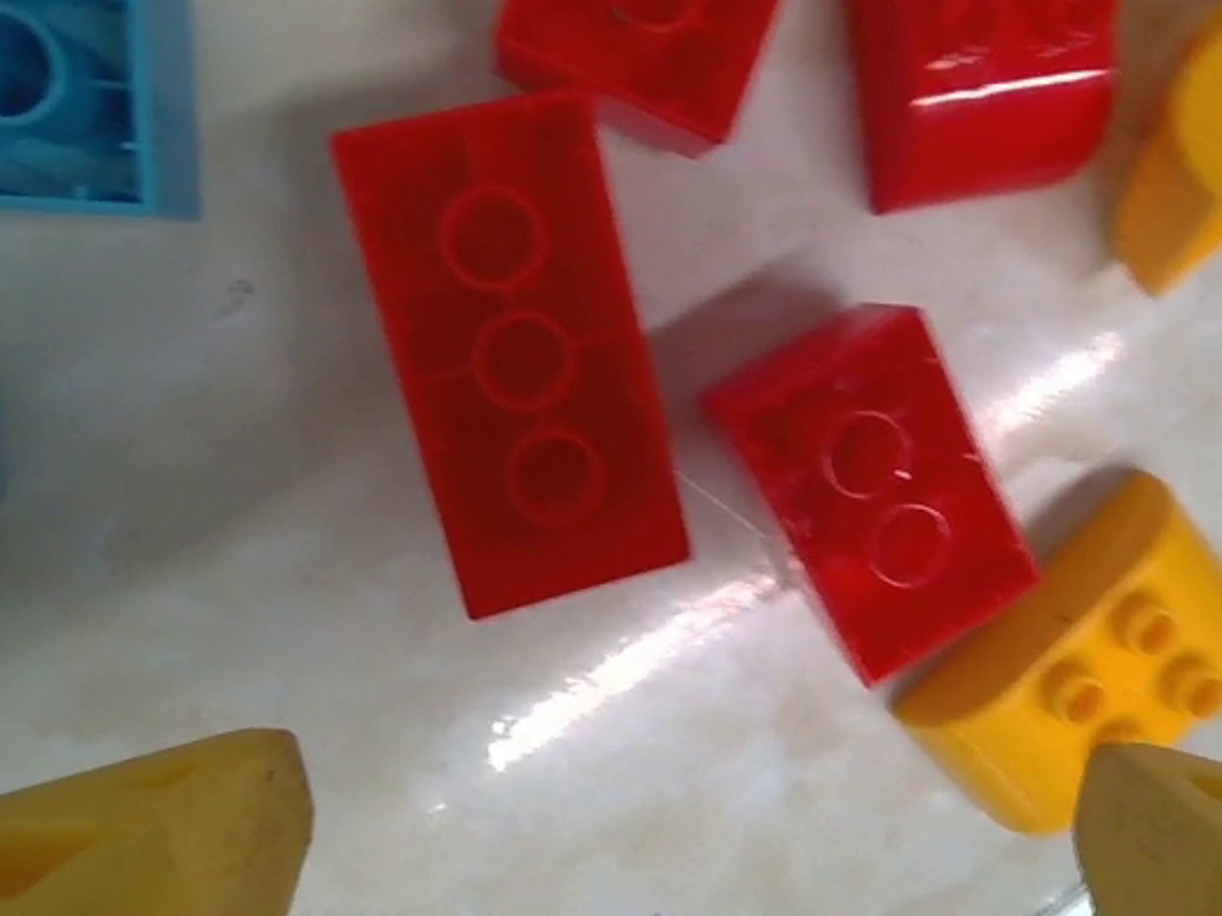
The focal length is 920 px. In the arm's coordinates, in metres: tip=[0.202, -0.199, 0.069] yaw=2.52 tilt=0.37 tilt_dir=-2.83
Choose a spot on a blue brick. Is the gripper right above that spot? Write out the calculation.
Blue brick: pixel (73, 12)
Spot straight below the gripper: (611, 599)
Offset right in the image ~ -0.069 m
Offset up in the image ~ 0.084 m
Image right, in the arm's axes = (cos(yaw), sin(yaw)) = (cos(2.52), sin(2.52)) = (-0.813, 0.582)
Image up, in the arm's axes = (-sin(yaw), cos(yaw)) = (-0.582, -0.813)
Move = offset right * image right + offset up * image up = -0.069 * (-0.813, 0.582) + 0.084 * (-0.582, -0.813) = (0.007, -0.108) m
New position = tip + move = (0.202, -0.199) + (0.007, -0.108) = (0.209, -0.307) m
Length of the move = sqrt(0.007**2 + (-0.108)**2) = 0.108 m
Lined up (within 0.02 m)? 0.108 >= 0.02, so no
